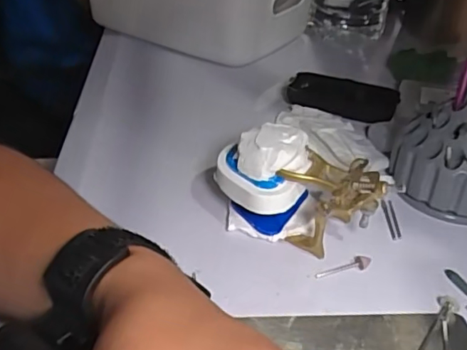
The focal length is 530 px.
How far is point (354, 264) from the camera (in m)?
0.367
